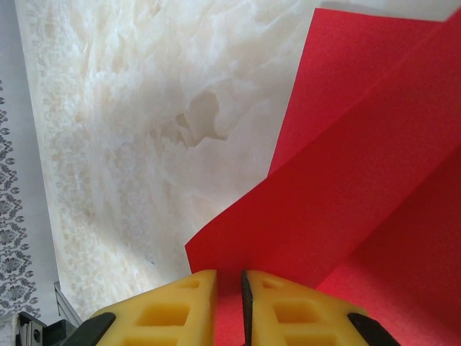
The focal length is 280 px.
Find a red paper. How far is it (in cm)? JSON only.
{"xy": [297, 225], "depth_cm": 8.4}
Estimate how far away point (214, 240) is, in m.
0.099
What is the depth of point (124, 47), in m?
0.210
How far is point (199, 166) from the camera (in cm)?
16.0
